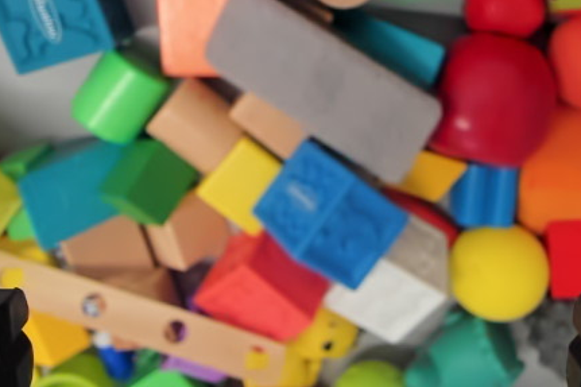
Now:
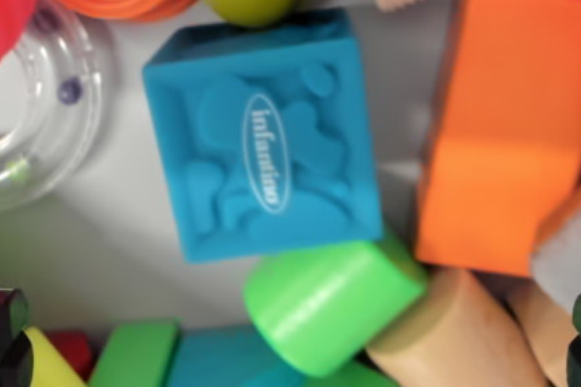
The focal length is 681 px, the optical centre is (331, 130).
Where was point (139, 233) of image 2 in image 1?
[16, 91]
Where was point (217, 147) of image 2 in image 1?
[19, 12]
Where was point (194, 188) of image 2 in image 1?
[13, 35]
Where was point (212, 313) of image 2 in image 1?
[68, 134]
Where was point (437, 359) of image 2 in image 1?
[174, 120]
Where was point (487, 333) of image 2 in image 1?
[202, 105]
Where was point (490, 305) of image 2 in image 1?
[206, 93]
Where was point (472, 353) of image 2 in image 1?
[193, 115]
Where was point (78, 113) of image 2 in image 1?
out of view
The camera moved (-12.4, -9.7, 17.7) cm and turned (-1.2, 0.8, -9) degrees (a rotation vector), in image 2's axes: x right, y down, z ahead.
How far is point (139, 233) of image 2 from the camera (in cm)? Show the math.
In image 1: (16, 91)
Lens distortion: small
With the camera's turn undone = (16, 91) rotated by (1.2, -0.8, 9) degrees = (15, 26)
Disparity in y = 26 - 233 = -207 px
Pixels from centre = 26 - 130 = -104 px
Depth = (focal length × move down - pixels from centre × move ahead) / disparity = (681 × (-9.7) - (-104) × 17.7) / (-207) = (-6605.7 - (-1840.8)) / (-207) = -4764.9 / (-207) = 23.0 cm
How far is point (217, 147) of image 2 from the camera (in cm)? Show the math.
In image 1: (19, 12)
Lens distortion: small
With the camera's turn undone = (19, 12) rotated by (1.2, -0.8, 9) degrees = (30, -52)
Disparity in y = -52 - 147 = -199 px
Pixels from centre = -52 - 130 = -182 px
Depth = (focal length × move down - pixels from centre × move ahead) / disparity = (681 × (-9.7) - (-182) × 17.7) / (-199) = (-6605.7 - (-3221.4)) / (-199) = -3384.3 / (-199) = 17.0 cm
